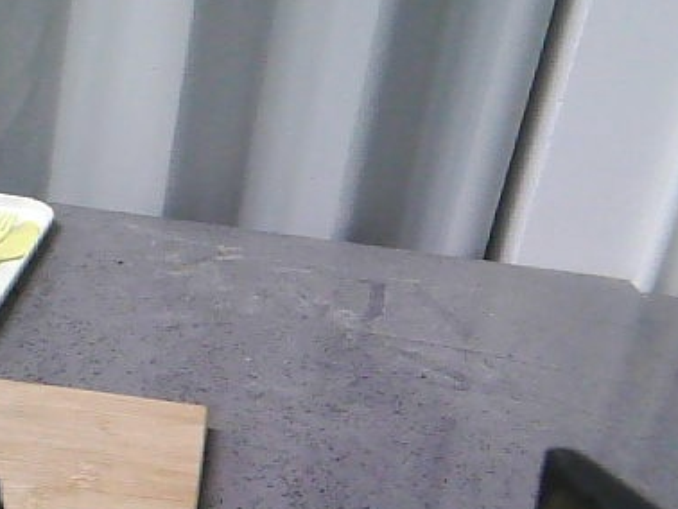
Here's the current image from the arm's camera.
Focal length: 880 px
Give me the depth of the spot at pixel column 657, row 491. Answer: Approximately 51.0 cm.
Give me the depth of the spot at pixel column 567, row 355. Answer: Approximately 66.0 cm.
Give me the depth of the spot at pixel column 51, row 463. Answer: Approximately 40.0 cm.
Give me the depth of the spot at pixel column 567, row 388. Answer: Approximately 61.2 cm.
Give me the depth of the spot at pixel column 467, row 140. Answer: Approximately 80.7 cm.
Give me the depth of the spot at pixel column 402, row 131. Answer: Approximately 80.2 cm.
